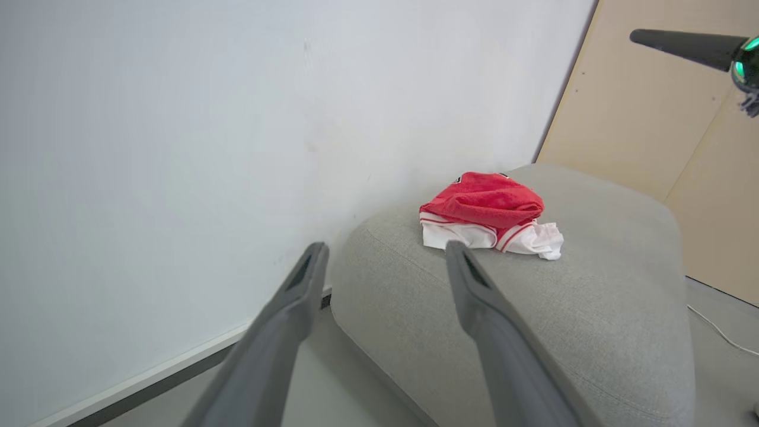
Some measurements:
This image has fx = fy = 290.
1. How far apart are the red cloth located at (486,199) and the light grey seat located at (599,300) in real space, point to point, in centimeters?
Best guess: 21.0 cm.
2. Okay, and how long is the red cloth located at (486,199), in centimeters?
I make the red cloth located at (486,199) about 15.7 cm.
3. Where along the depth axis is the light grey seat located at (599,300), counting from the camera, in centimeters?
The depth is 39.3 cm.
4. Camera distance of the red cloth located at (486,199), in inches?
That's 17.2 in.
